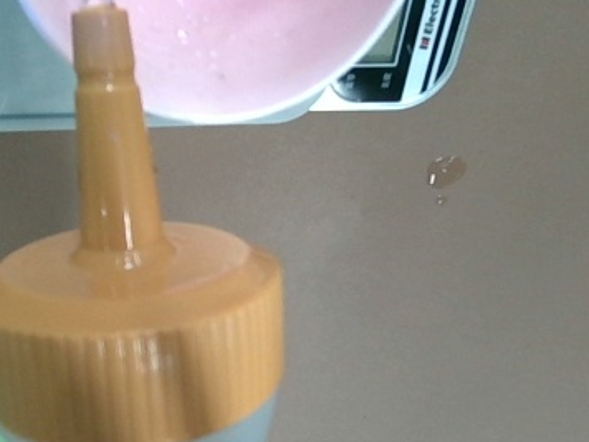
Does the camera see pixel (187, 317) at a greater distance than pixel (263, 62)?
no
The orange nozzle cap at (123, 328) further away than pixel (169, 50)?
no
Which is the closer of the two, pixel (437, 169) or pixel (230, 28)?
pixel (230, 28)
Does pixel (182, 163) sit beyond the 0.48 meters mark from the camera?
no
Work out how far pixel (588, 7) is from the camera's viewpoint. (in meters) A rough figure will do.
0.28 meters
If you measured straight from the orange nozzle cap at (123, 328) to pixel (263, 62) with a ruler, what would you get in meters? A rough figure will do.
0.09 meters
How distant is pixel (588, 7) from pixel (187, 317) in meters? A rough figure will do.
0.26 meters
